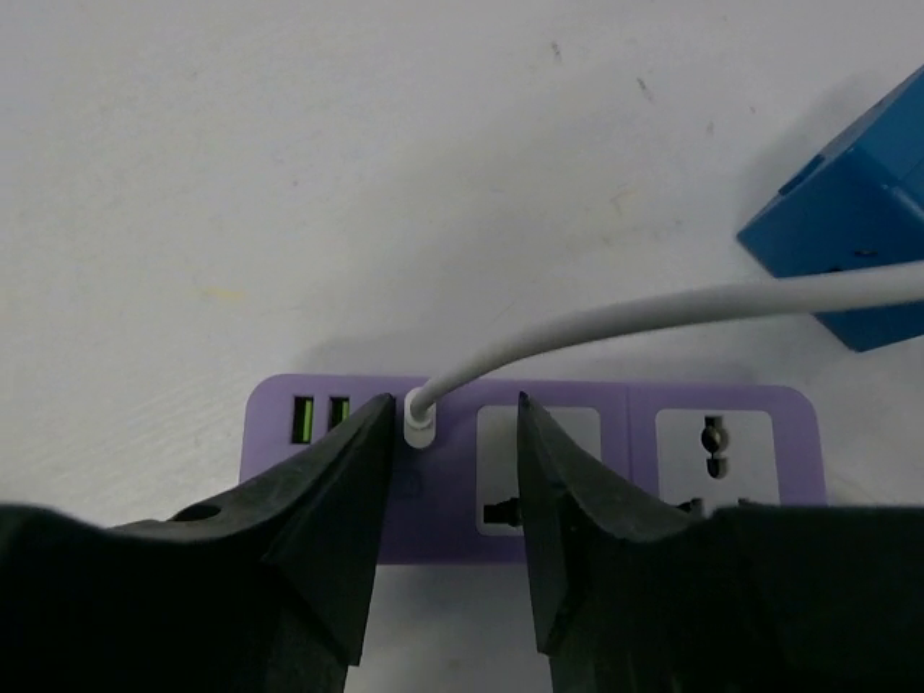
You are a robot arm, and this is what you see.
Taken left-right from the claw, the bright blue boxy plug seen at [848, 212] is located 112mm to the right.
Straight-line range from the fingertips to the purple power strip seen at [430, 516]: 31mm.
For the fingertips to be even with the bright blue boxy plug seen at [848, 212], the arm must advance 51mm.
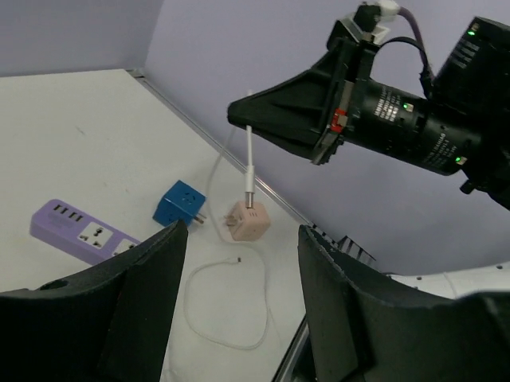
Taken left-right from the claw, the purple power strip seen at [59, 224] is located 252mm to the left.
Straight-line range from the fingertips to the blue plug seen at [181, 203]: 367mm.
For the fingertips to be even with the purple power strip seen at [59, 224], the arm must advance 142mm.
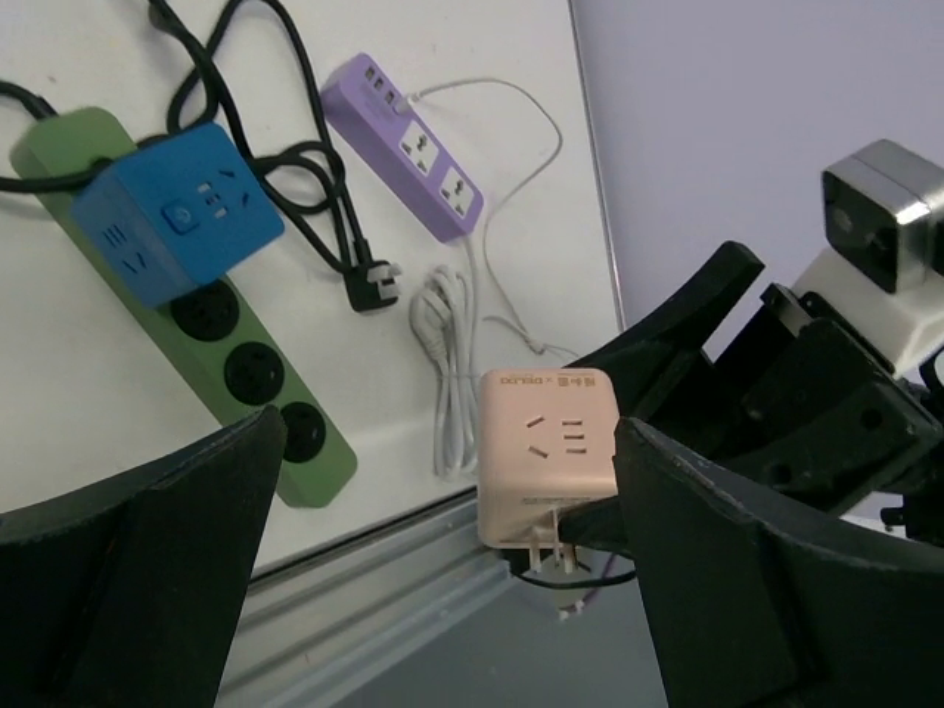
Taken left-right from the claw, the green power strip seen at [61, 146] is located 189mm to the left.
Straight-line range from the fingertips to the blue plug seen at [179, 210]: 174mm.
For the fingertips to be even with the green power strip seen at [61, 146], the arm must advance 165mm.
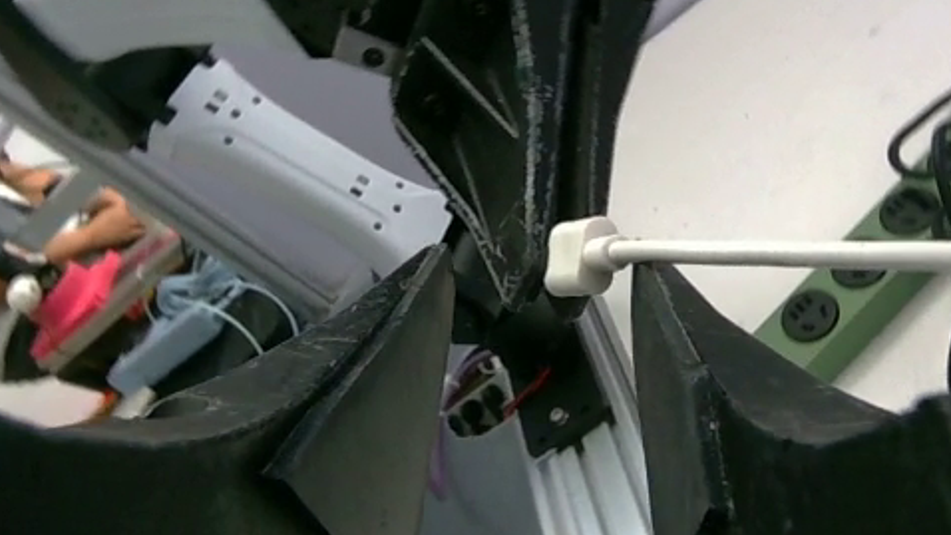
Taken left-right from the claw, the green power strip seen at [836, 313] is located 165mm to the right.
Straight-line range from the fingertips to the plug seen at [579, 269]: 8mm.
For the fingertips to be even with the green power strip seen at [836, 313], the arm must advance 151mm.
